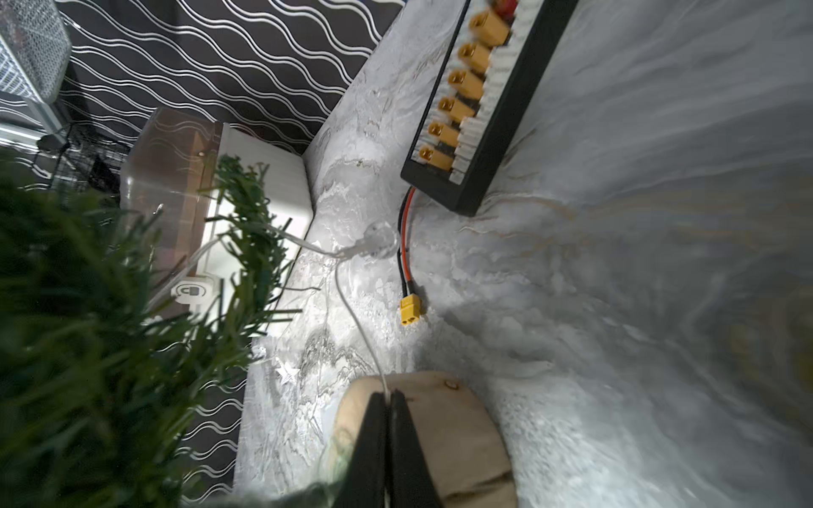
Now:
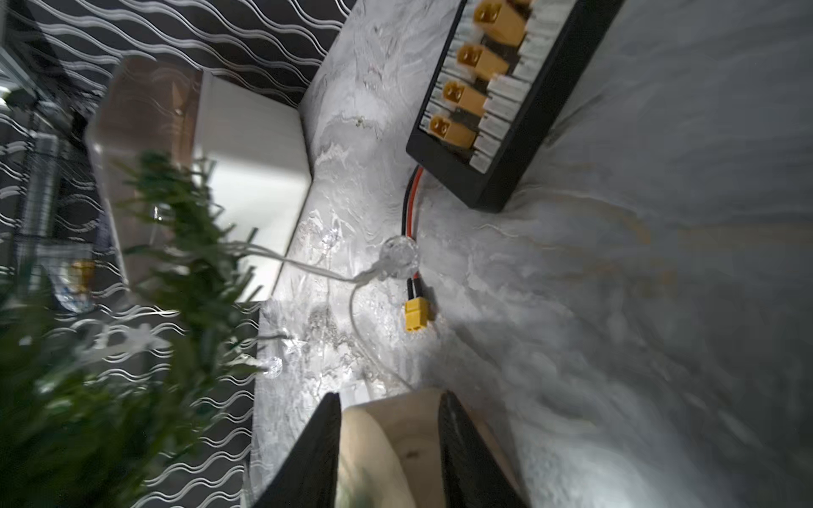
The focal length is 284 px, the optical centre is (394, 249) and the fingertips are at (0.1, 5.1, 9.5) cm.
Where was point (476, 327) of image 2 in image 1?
[459, 310]
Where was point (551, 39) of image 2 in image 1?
[499, 92]
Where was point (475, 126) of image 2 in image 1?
[452, 153]
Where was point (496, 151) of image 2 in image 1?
[468, 168]
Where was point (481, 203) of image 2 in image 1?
[459, 207]
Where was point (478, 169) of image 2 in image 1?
[455, 182]
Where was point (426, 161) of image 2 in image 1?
[416, 182]
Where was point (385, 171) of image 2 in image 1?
[382, 199]
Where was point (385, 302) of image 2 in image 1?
[382, 308]
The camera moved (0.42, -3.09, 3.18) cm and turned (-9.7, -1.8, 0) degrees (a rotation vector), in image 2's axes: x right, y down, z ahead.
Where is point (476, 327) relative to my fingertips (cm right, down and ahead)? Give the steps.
Same point in image 1: (459, 310)
Lens distortion: small
With the camera's turn undone = (459, 310) rotated by (9.7, 1.8, 0) degrees = (467, 261)
Parallax in y = 261 - 327 = -66 px
Pixels from centre = 261 - 249 = 12 px
Depth = (focal length * move down - pixels from centre * move ahead) / parallax = (284 * (-3.09) - 12 * 3.18) / (-66) = (-877.56 - 38.16) / (-66) = -915.72 / (-66) = 13.9 cm
Right of the camera ~ 4.0 cm
Down from the camera ~ 3.6 cm
Offset = (right, down, depth) - fingertips = (4.0, 3.6, 13.9) - (0.1, 5.1, 9.5) = (3.9, -1.5, 4.4) cm
Between the fingers? no
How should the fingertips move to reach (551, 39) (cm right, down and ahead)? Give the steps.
Same point in image 1: (499, 92)
Lens distortion: small
With the camera's turn undone = (499, 92) rotated by (9.7, 1.8, 0) degrees = (523, 19)
Parallax in x = 523 - 551 = -28 px
Pixels from centre = 523 - 394 = 129 px
Depth = (focal length * move right - pixels from centre * move ahead) / parallax = (284 * 0.42 - 129 * 3.18) / (-28) = (119.28 - 410.22) / (-28) = -290.94 / (-28) = 10.4 cm
Right of the camera ~ 5.8 cm
Down from the camera ~ -7.2 cm
Offset = (right, down, depth) - fingertips = (5.8, -7.2, 10.4) - (0.1, 5.1, 9.5) = (5.7, -12.3, 0.9) cm
Between the fingers? no
